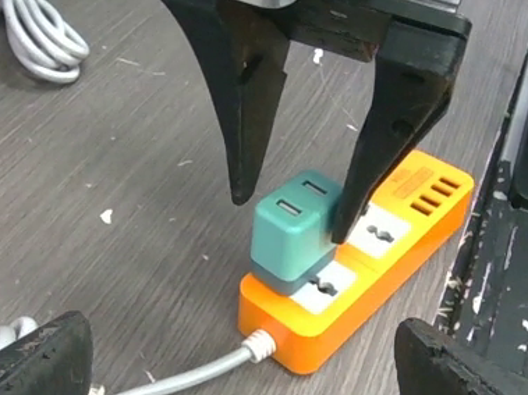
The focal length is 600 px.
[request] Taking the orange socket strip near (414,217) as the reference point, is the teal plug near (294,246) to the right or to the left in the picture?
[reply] left
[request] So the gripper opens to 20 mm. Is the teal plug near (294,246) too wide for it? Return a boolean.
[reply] true
